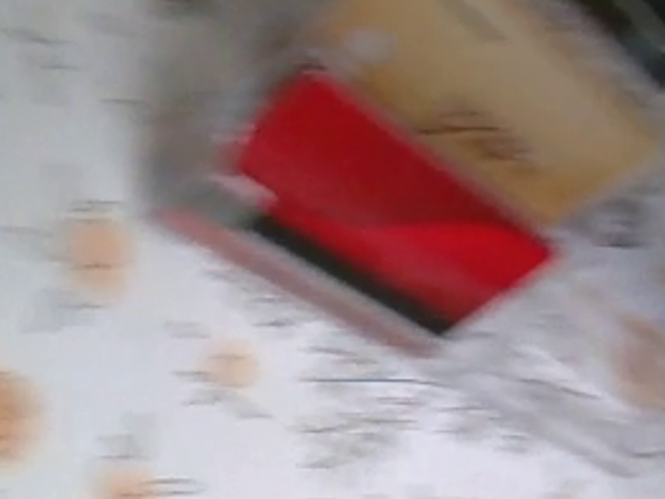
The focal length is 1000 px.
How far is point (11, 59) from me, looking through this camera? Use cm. I'd say 23 centimeters.
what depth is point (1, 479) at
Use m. Maybe 0.21 meters.
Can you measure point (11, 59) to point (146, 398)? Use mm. The distance is about 77 millimeters.
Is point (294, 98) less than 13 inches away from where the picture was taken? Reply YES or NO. YES
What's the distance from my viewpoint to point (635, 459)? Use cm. It's about 34 centimeters away.
